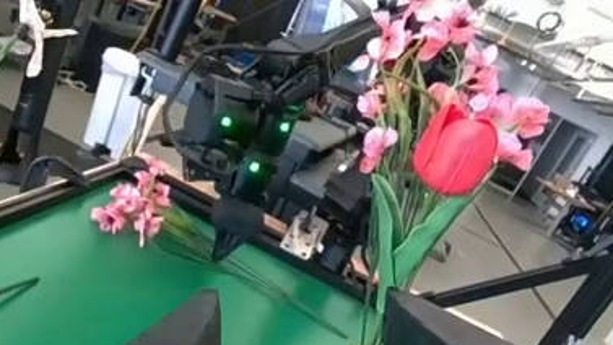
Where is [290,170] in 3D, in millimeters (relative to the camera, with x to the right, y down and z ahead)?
(-36, -3, 1103)

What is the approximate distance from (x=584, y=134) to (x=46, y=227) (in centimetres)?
544.4

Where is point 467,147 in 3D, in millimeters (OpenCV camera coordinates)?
(81, -12, 279)

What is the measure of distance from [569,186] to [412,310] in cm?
579.8

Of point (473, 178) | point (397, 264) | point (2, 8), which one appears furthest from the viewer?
point (2, 8)

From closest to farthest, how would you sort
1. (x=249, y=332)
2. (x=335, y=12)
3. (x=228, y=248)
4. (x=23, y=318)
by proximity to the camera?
(x=23, y=318), (x=249, y=332), (x=228, y=248), (x=335, y=12)

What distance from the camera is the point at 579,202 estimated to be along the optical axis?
208.37 inches

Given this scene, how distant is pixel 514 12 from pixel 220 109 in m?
5.12

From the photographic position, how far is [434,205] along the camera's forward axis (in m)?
0.32

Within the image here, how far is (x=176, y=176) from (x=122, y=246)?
0.970 ft

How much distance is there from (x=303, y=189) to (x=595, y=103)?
4.87m

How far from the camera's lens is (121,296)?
527 mm

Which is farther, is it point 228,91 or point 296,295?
point 296,295

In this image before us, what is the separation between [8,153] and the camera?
7.820 ft

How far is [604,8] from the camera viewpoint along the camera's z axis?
4.94m

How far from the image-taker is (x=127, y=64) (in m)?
3.03

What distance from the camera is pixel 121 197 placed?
659mm

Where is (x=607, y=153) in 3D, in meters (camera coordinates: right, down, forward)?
(2.777, -0.157, 5.174)

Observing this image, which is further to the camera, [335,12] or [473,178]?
[335,12]

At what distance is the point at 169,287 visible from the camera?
0.59 m

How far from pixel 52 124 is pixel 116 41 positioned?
3.962 ft

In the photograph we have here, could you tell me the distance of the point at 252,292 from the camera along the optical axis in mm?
666

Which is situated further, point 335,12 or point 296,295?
point 335,12
